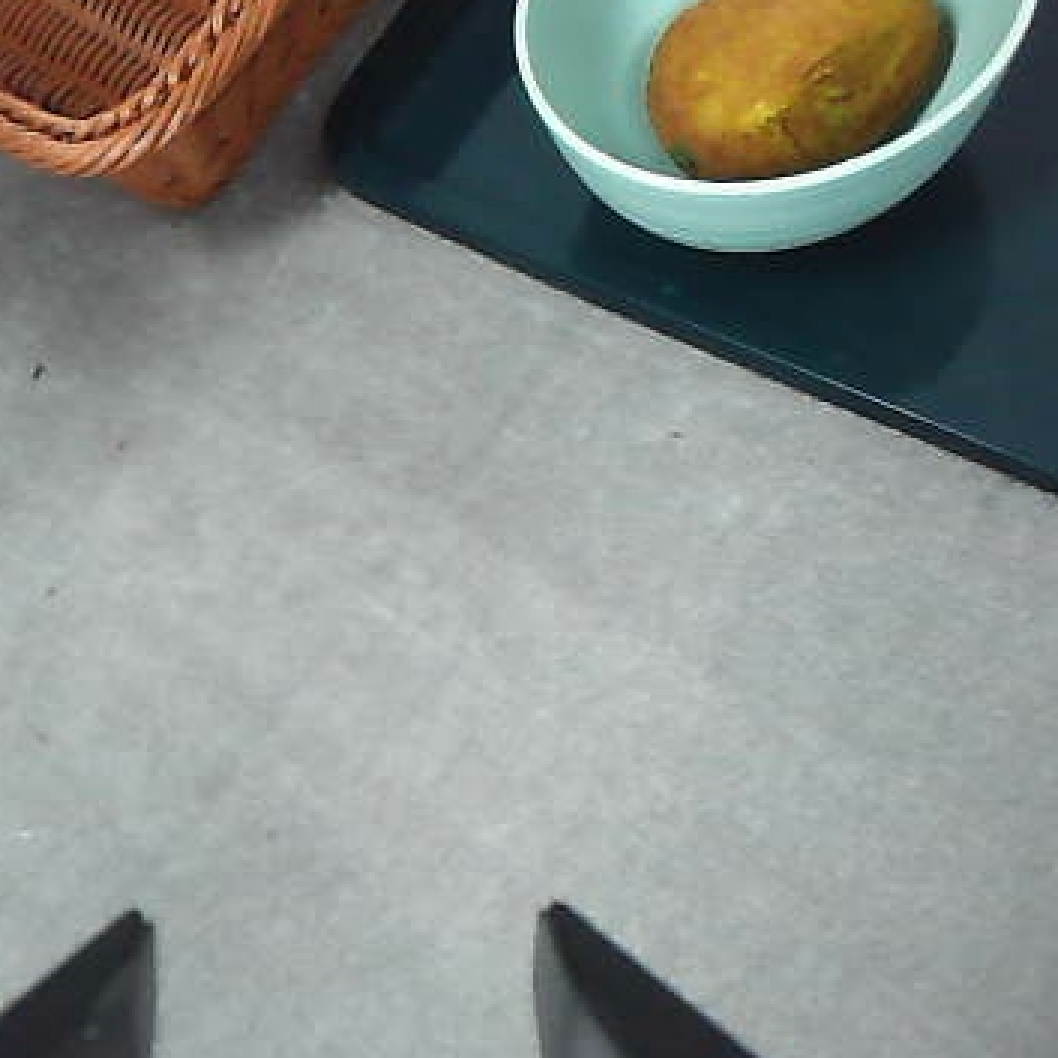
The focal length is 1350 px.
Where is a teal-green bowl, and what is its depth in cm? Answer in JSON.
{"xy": [615, 94], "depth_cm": 36.8}
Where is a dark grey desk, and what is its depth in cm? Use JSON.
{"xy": [346, 603], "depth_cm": 36.2}
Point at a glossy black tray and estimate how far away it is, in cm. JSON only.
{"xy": [1035, 307], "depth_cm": 33.2}
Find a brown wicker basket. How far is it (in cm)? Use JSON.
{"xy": [79, 16], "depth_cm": 46.2}
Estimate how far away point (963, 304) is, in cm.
33.8
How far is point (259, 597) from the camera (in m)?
0.370
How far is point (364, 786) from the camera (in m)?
0.341
